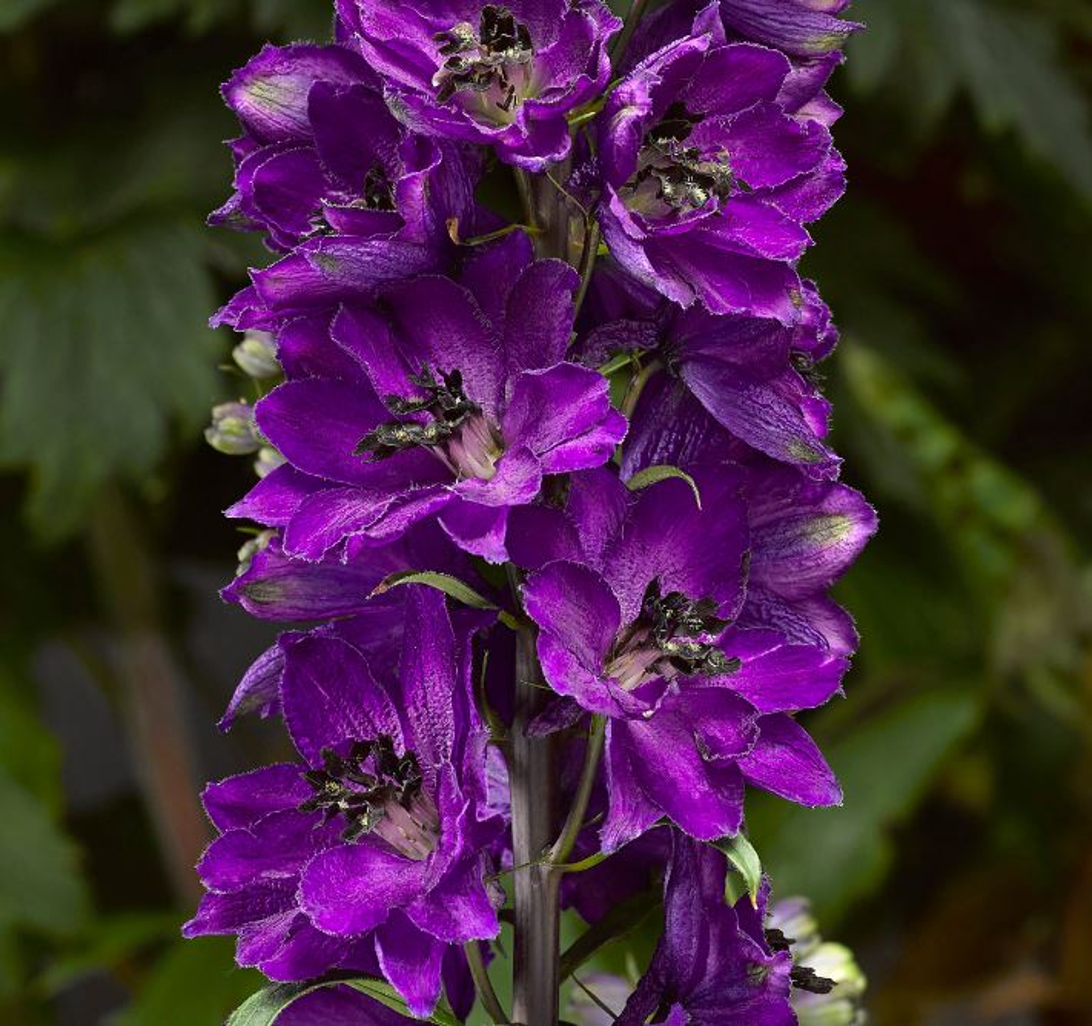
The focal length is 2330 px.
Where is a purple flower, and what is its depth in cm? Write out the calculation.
Pixel: (361, 819)
Opposite edges: (312, 976), (432, 592)
Size in pixels = √((432 - 312)² + (976 - 592)²) = 402 px
Actual size ≈ 6.4 cm
Depth = focal length · actual size / size in pixels = 2330 · 6.4 / 402 = 37.1 cm
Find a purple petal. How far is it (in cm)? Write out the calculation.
Pixel: (429, 676)
Opposite edges: (424, 585), (435, 765)
Size in pixels = √((435 - 424)² + (765 - 585)²) = 180 px
Actual size ≈ 2.8 cm
Depth = focal length · actual size / size in pixels = 2330 · 2.8 / 180 = 36.2 cm
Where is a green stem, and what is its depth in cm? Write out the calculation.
Pixel: (581, 794)
Opposite edges: (558, 868), (604, 718)
Size in pixels = √((604 - 558)² + (868 - 718)²) = 157 px
Actual size ≈ 2.5 cm
Depth = focal length · actual size / size in pixels = 2330 · 2.5 / 157 = 37.1 cm
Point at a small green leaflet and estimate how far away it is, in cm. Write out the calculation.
Pixel: (447, 590)
Opposite edges: (384, 578), (518, 621)
Size in pixels = √((518 - 384)² + (621 - 578)²) = 141 px
Actual size ≈ 2.1 cm
Depth = focal length · actual size / size in pixels = 2330 · 2.1 / 141 = 34.7 cm
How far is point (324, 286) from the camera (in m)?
0.362
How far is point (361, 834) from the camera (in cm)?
37.2
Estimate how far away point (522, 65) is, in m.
0.374
